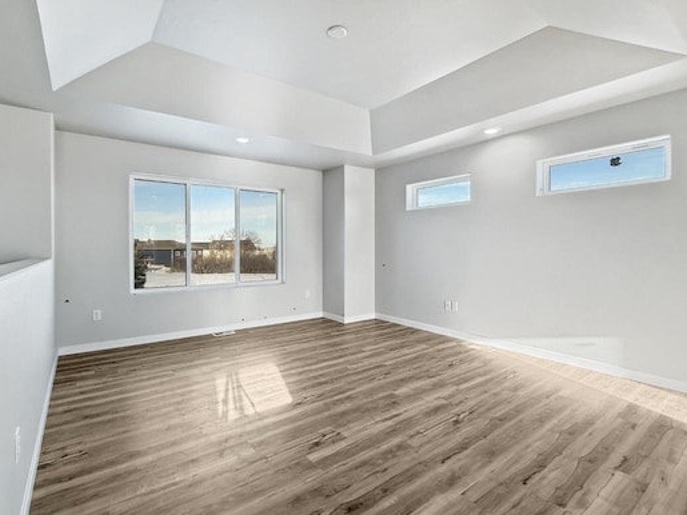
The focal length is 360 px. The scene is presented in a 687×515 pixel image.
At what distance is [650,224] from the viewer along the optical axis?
313 centimetres

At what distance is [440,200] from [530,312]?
1.87 meters

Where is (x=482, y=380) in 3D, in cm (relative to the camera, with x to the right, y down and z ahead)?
(125, 111, 321)

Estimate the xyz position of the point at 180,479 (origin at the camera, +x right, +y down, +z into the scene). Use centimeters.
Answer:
(-86, 117, 185)

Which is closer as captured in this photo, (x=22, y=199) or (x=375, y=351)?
(x=22, y=199)

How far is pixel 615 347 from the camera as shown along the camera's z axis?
3335mm

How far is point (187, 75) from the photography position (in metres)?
3.19

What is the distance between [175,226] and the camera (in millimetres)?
4660

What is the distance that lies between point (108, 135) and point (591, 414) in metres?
5.26

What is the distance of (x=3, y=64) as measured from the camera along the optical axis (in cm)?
238

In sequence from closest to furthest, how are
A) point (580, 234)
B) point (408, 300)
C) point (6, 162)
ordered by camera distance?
1. point (6, 162)
2. point (580, 234)
3. point (408, 300)

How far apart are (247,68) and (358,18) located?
1215 millimetres

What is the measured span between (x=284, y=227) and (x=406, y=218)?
6.12 ft

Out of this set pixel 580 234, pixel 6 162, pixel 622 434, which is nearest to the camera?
pixel 622 434

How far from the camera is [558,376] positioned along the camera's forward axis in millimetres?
3309

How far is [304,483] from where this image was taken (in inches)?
71.6

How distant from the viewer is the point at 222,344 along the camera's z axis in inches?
170

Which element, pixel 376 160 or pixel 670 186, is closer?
pixel 670 186

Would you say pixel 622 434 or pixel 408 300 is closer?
pixel 622 434

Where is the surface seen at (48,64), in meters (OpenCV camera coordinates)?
(-2.00, -1.30, 2.40)

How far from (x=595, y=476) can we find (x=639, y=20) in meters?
2.68

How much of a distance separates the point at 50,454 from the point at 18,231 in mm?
2028

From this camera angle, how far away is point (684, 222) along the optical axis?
2962 mm
